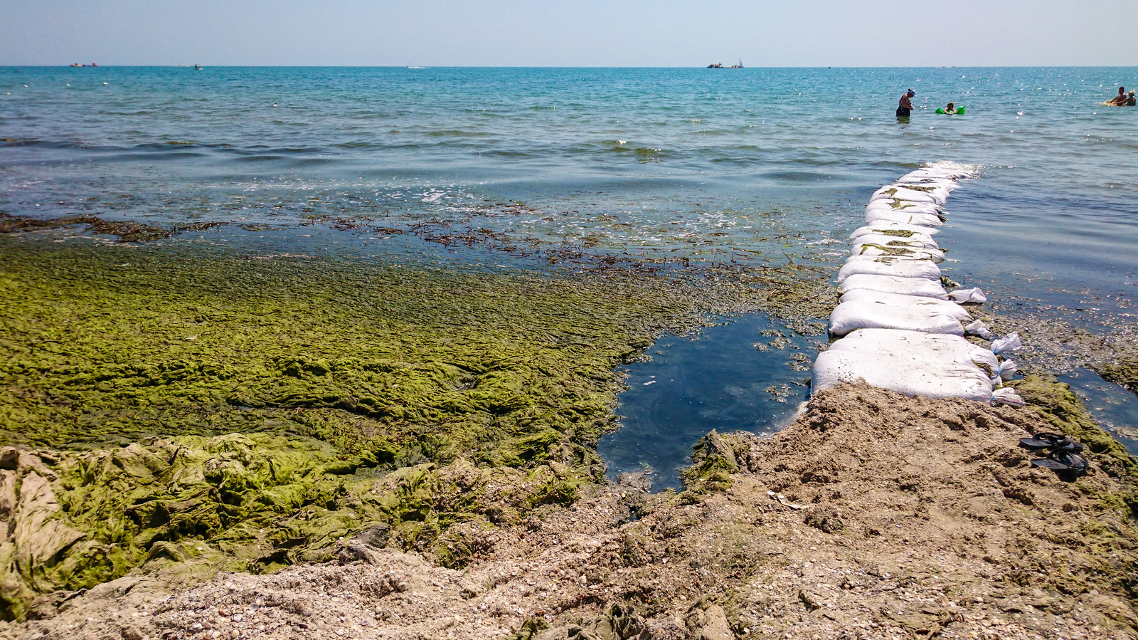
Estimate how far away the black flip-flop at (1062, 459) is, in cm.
401.6
